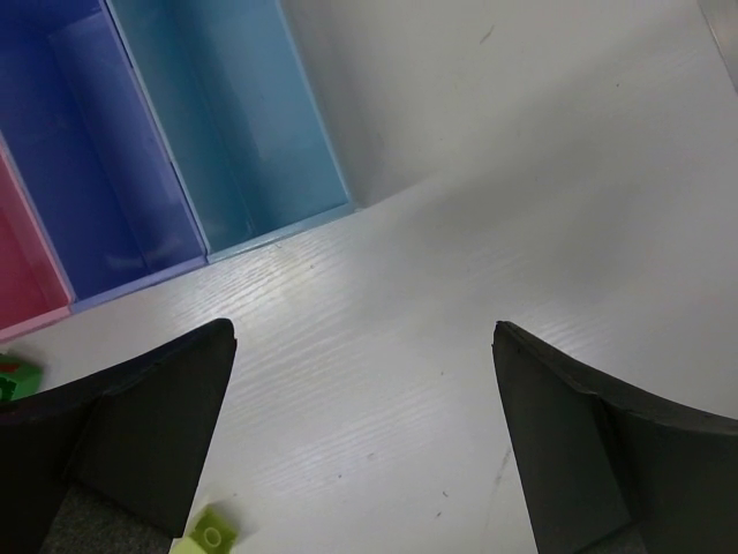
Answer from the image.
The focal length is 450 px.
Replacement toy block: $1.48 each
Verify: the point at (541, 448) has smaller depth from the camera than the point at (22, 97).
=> yes
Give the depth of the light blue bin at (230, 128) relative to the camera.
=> 274mm
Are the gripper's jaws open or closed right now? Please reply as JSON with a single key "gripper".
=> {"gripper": "open"}
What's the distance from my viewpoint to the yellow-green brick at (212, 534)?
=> 302mm
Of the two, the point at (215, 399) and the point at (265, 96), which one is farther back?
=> the point at (265, 96)
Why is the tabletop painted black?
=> It isn't black; it's whitish-grey
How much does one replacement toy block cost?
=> $1.48
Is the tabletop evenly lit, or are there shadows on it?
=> There are soft shadows
